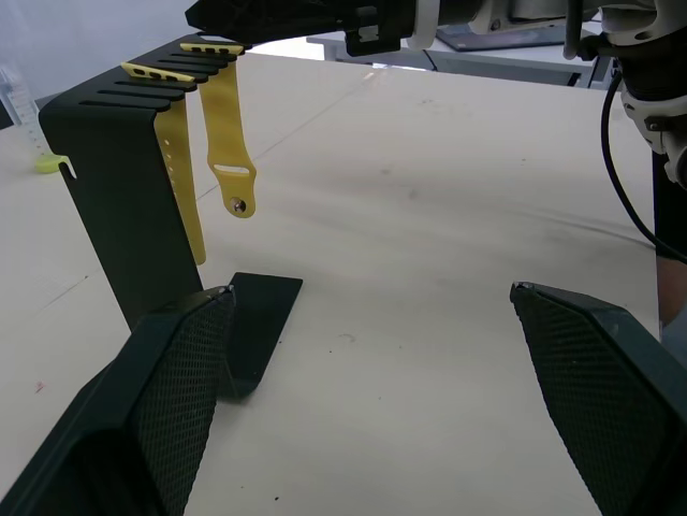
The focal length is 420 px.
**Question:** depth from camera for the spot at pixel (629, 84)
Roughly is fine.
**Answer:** The depth is 0.28 meters.

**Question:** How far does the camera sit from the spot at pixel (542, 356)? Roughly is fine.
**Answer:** I'd say 0.09 meters.

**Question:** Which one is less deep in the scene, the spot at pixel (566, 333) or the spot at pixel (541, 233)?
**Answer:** Going with the spot at pixel (566, 333).

